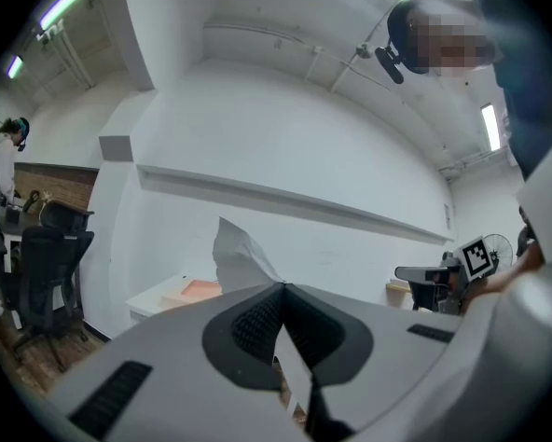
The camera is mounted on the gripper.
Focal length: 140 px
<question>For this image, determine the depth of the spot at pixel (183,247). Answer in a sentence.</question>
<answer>The spot at pixel (183,247) lies at roughly 956 millimeters from the camera.</answer>
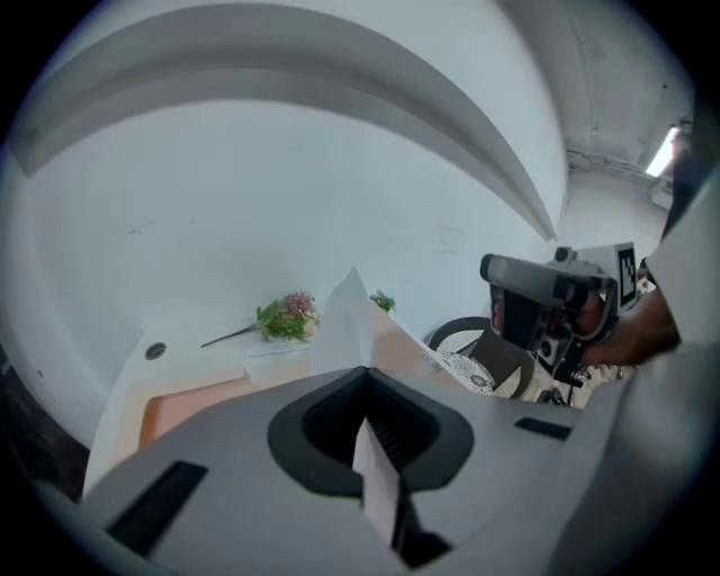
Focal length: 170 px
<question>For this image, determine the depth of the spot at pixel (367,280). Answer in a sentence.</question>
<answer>The spot at pixel (367,280) lies at roughly 577 millimeters from the camera.</answer>
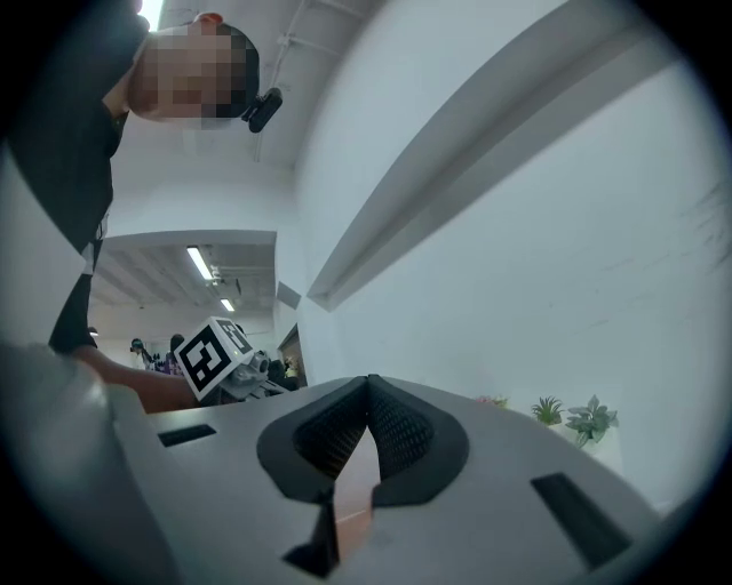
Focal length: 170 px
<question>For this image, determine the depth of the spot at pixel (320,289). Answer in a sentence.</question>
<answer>The spot at pixel (320,289) lies at roughly 1209 millimeters from the camera.</answer>
